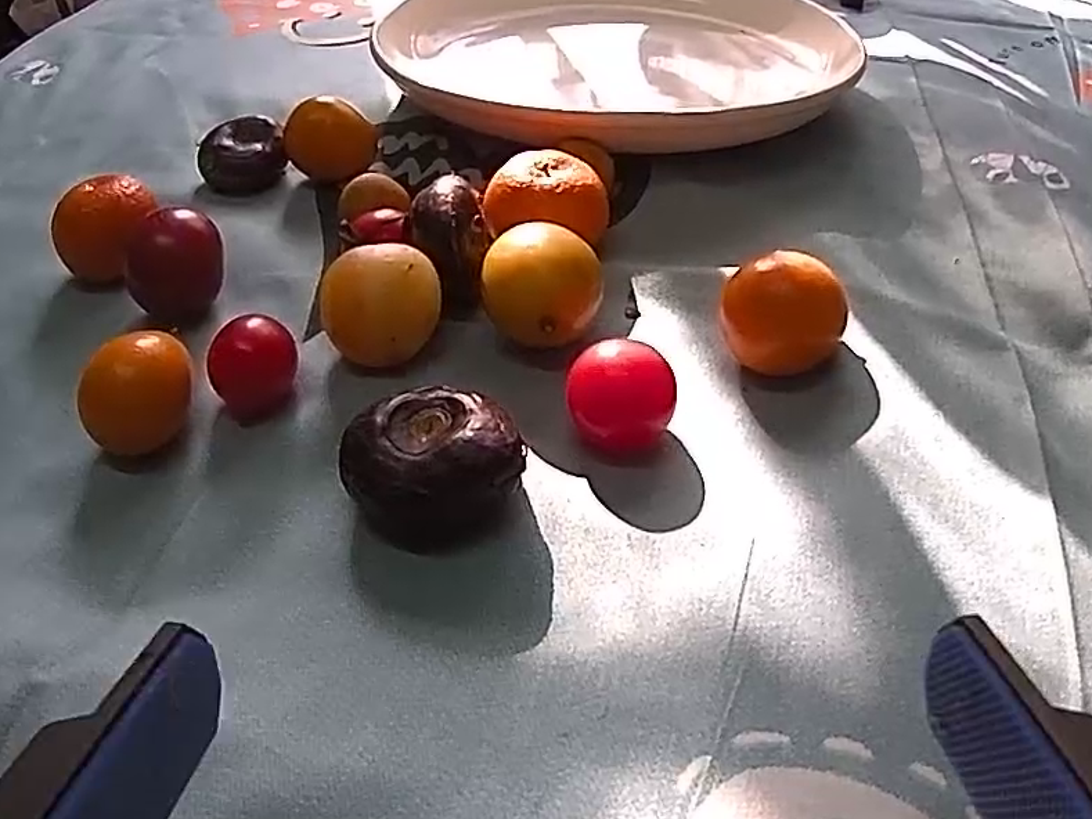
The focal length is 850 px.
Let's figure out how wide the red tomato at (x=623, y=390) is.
For the red tomato at (x=623, y=390), the width is 3.0 centimeters.
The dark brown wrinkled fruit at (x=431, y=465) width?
The physical width of the dark brown wrinkled fruit at (x=431, y=465) comes out to 4.4 centimeters.
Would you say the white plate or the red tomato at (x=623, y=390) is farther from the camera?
For the white plate versus the red tomato at (x=623, y=390), the deeper object is the white plate.
